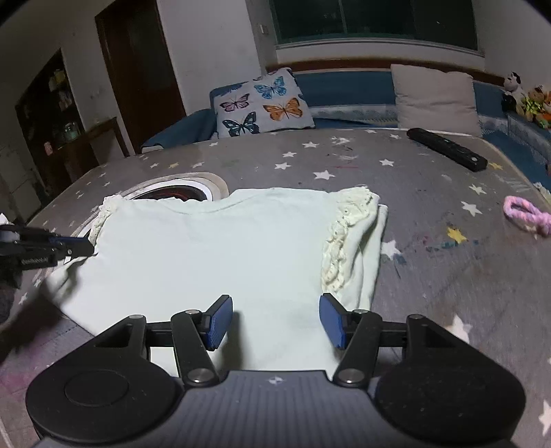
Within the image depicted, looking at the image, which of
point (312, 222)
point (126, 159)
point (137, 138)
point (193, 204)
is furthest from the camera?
point (137, 138)

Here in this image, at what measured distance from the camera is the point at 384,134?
43.2 centimetres

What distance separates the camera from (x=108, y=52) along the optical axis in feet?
5.503

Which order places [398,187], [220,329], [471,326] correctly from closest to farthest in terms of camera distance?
[220,329]
[471,326]
[398,187]

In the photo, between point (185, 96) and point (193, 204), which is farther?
point (185, 96)

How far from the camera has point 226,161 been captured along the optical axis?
1.445ft

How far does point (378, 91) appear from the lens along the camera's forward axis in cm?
142.1

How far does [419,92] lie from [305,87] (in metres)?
0.780

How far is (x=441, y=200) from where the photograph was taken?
0.248 meters

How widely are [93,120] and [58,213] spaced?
2.784m

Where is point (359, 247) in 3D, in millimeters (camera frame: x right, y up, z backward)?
(67, -8, -199)

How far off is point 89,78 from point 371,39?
301.2 cm

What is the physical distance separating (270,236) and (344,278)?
0.304ft

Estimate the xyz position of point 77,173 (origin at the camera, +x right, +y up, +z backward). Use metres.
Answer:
(-1.949, 0.636, -1.904)

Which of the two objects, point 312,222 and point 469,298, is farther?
point 312,222

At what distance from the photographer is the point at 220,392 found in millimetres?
49

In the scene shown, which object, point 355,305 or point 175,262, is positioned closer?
point 355,305

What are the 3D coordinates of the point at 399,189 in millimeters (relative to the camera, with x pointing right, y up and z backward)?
(150, 60, -279)

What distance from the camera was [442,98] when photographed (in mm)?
1179

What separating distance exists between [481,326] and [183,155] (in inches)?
23.32

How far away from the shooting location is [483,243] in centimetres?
18.7

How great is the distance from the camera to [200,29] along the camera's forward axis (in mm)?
1499

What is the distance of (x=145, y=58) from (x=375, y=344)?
2.855 metres
